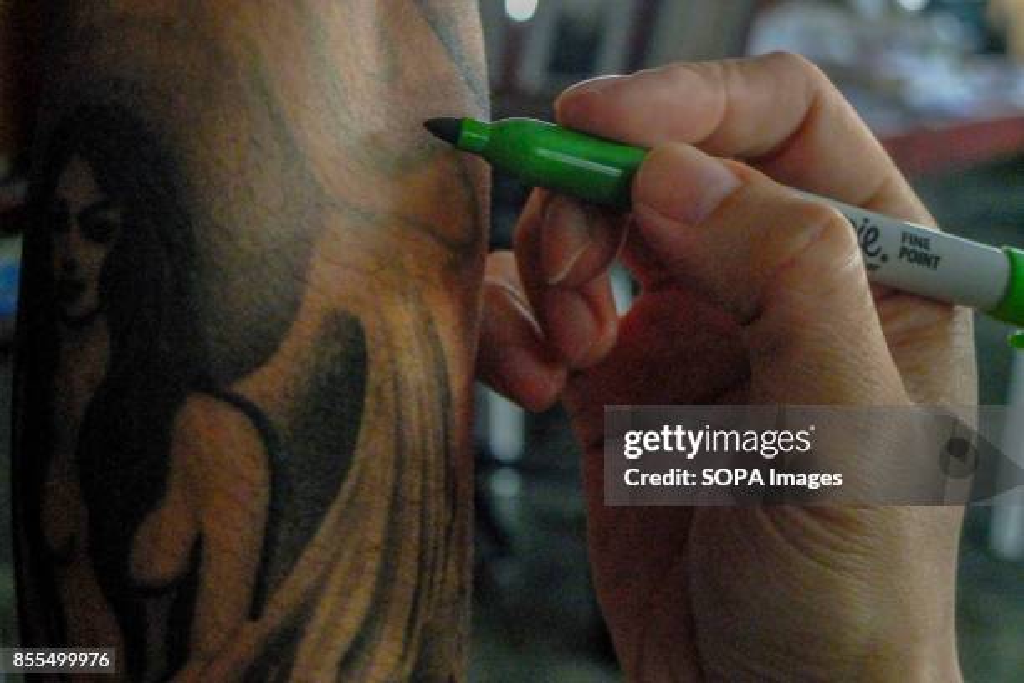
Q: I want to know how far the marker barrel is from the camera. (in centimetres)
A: The marker barrel sits about 31.8 centimetres away.
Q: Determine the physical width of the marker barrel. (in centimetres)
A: My estimate is 1.2 centimetres.
